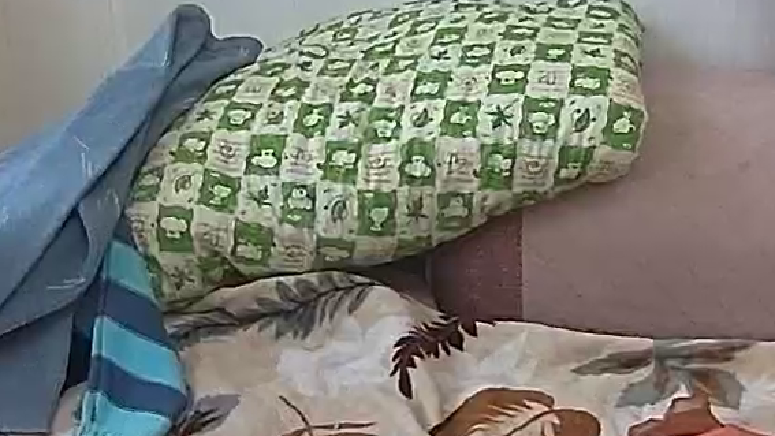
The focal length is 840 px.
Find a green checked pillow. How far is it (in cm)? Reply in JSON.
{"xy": [376, 134], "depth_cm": 79.8}
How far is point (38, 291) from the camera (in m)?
0.670
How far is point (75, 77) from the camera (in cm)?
121.7
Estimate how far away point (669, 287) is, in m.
0.841
